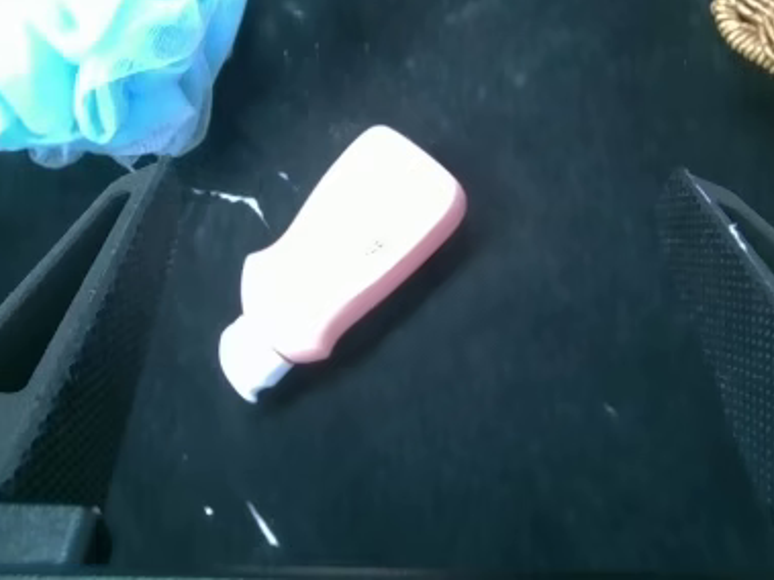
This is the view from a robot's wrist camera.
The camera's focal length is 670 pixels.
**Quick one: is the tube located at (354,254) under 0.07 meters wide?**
Yes

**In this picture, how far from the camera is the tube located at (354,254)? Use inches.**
Approximately 10.0 inches

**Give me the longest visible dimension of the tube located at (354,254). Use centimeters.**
Approximately 11.8 centimeters

